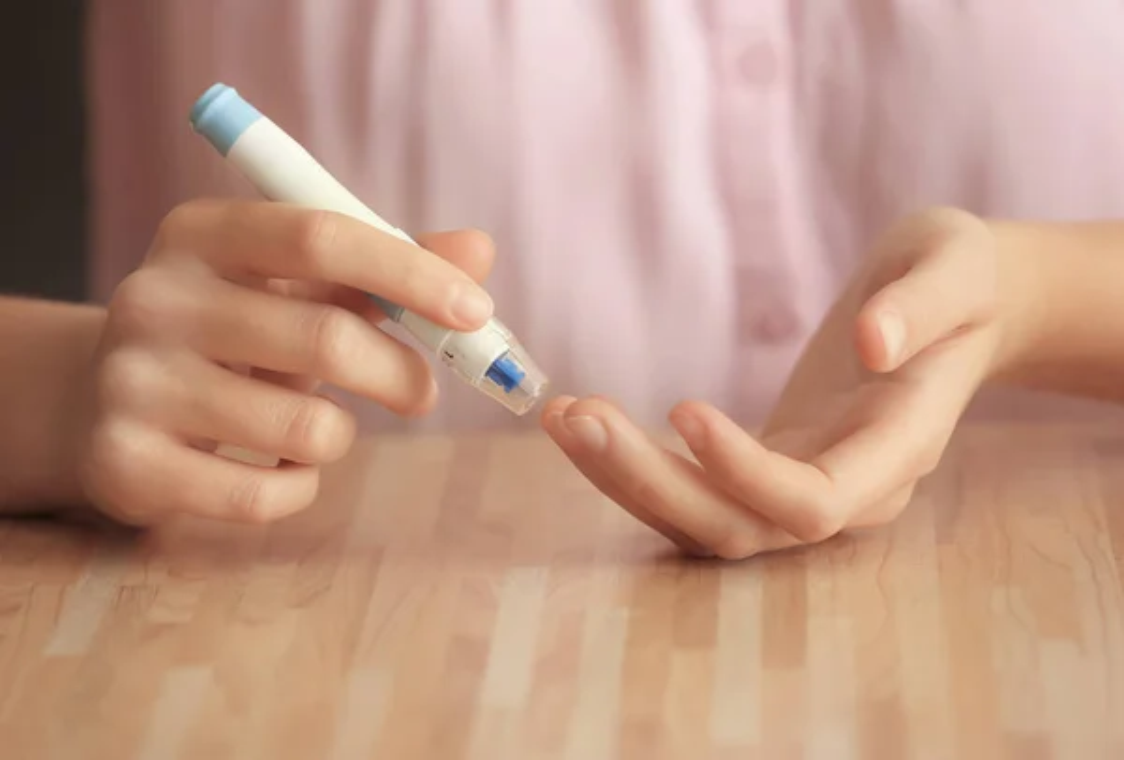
Operator: Tell me how wide the lancing device is.
Robot: Roughly 2.0 cm.
Operator: Along its longest axis, how long is the lancing device?
Robot: Roughly 11.2 cm.
